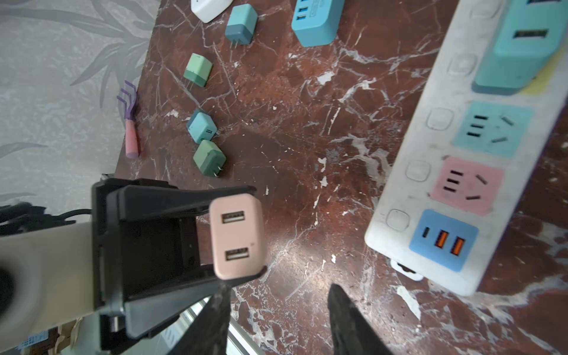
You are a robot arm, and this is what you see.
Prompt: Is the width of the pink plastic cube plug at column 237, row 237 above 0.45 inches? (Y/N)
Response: Y.

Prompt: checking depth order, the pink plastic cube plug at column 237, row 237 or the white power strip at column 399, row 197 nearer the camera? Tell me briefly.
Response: Looks like the pink plastic cube plug.

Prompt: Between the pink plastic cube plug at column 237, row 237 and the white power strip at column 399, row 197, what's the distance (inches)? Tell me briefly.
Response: I'd say 5.7 inches.

